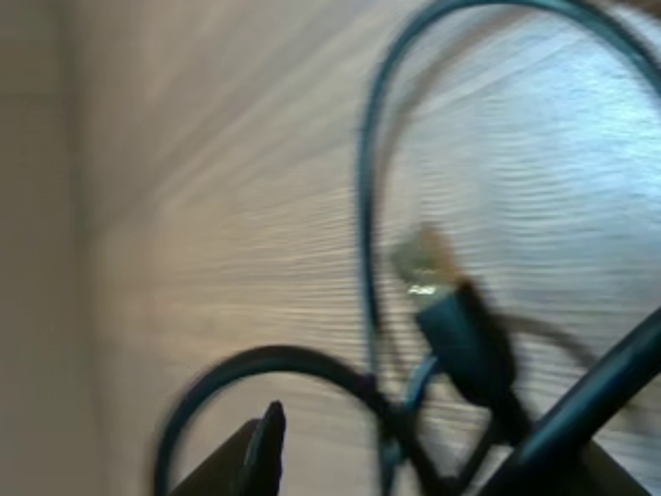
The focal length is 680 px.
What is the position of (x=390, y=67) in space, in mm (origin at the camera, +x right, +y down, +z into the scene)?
(21, -63, 230)

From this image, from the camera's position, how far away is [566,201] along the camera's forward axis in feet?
0.556

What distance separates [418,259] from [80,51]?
570 mm

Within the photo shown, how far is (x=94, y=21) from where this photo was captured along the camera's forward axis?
0.622 metres

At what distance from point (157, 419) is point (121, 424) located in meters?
0.134

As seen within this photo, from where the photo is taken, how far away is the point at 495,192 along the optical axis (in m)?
0.192

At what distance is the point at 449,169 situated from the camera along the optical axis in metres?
0.210

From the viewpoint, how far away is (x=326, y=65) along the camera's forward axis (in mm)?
271

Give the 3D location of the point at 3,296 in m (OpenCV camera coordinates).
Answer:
(-0.324, 0.048, 0.725)

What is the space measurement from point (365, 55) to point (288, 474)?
0.209 m

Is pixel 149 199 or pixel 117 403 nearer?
pixel 149 199

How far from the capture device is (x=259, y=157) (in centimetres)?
33.5

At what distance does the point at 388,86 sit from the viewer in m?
0.234

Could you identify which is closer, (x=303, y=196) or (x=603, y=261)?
(x=603, y=261)

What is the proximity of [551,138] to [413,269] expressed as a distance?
74mm

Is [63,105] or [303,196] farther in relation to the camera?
[63,105]

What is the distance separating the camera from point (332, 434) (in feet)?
0.973

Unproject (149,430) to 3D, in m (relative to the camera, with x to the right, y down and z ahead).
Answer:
(-0.144, 0.147, 0.580)

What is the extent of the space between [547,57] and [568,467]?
0.120 metres

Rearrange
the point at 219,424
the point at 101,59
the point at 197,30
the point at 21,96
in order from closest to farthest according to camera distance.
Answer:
the point at 197,30 < the point at 219,424 < the point at 101,59 < the point at 21,96

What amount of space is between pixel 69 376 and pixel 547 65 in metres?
0.685

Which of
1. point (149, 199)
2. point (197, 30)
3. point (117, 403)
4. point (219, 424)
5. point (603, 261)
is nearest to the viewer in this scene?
point (603, 261)

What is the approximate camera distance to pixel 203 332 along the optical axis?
435mm
